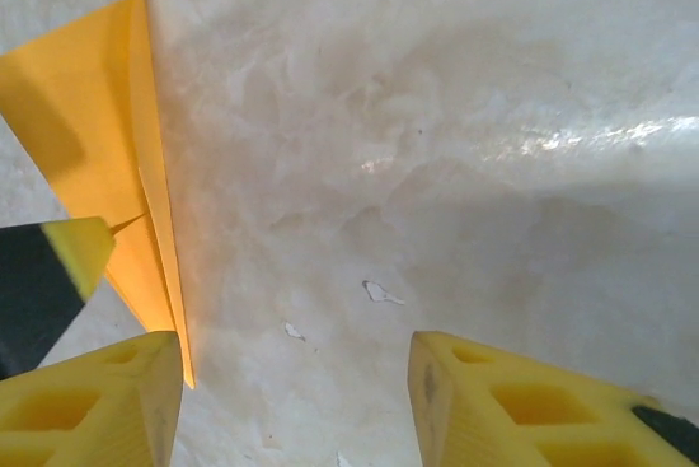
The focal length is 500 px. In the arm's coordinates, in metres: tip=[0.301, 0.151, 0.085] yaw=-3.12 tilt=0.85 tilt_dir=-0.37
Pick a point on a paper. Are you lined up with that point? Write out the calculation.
Paper: at (73, 92)
Going straight down, the gripper lands at: (484, 258)
Gap right in the picture ~ -0.196 m
Gap up in the picture ~ 0.047 m
Picture right, in the arm's axes = (cos(yaw), sin(yaw)) = (cos(-3.12), sin(-3.12)) = (-1.000, -0.022)
Picture up, in the arm's axes = (-sin(yaw), cos(yaw)) = (0.022, -1.000)
Move = gap right * picture right + gap up * picture up = -0.196 * (-1.000, -0.022) + 0.047 * (0.022, -1.000) = (0.197, -0.043) m
New position = tip + move = (0.301, 0.151) + (0.197, -0.043) = (0.498, 0.108) m
Distance to move = sqrt(0.197**2 + (-0.043)**2) = 0.202 m
Lined up (within 0.02 m)? 0.202 >= 0.02, so no
